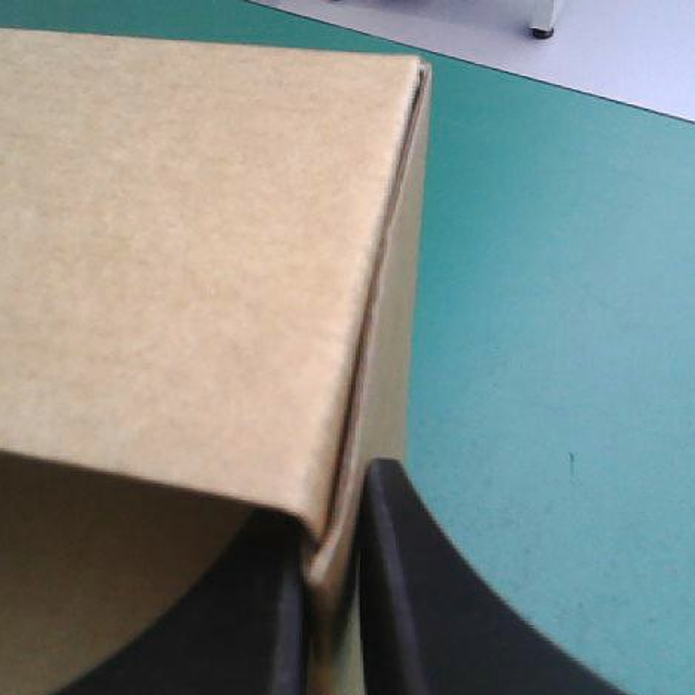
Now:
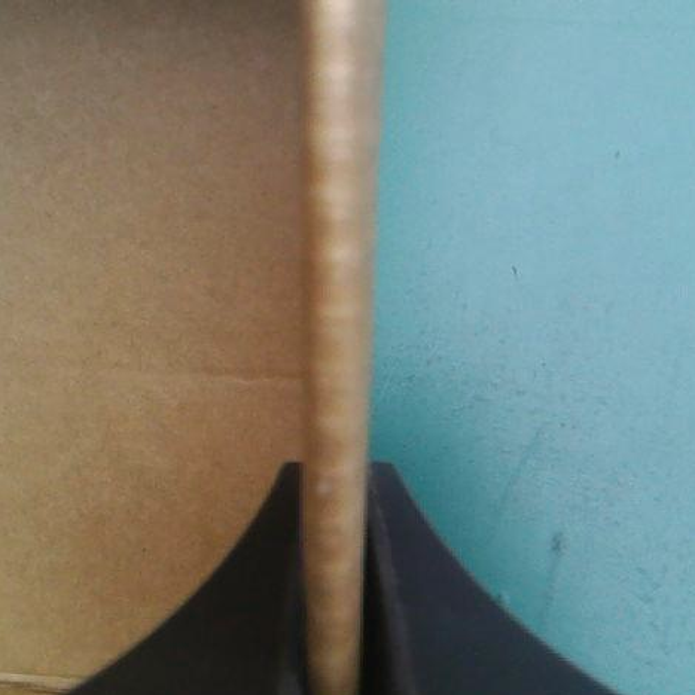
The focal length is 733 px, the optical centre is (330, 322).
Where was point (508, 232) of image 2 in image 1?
[580, 372]
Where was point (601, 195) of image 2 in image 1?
out of view
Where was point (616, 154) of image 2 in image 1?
out of view
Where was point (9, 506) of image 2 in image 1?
out of view
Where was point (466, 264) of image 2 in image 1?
[511, 393]
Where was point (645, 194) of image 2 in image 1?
out of view
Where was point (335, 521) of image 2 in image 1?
moved
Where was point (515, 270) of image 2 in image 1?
[578, 423]
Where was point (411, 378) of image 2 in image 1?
hidden
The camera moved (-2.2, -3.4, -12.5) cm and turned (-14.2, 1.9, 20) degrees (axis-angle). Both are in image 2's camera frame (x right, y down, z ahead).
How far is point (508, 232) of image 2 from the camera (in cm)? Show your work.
In image 1: (580, 372)
Lens distortion: small
With the camera's turn undone = (580, 372) rotated by (14.2, -1.9, -20) degrees = (530, 106)
Disparity in y = 106 - 232 = -126 px
Pixels from centre = 106 - 322 = -216 px
Depth = (focal length · move down - pixels from centre · move ahead) / disparity = (733 · (-3.4) - (-216) · (-12.5)) / (-126) = (-2492.2 - 2700) / (-126) = -5192.2 / (-126) = 41.2 cm
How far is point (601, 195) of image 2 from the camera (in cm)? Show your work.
In image 1: out of view, so can't triangulate
Estimated depth ≈ 41.1 cm
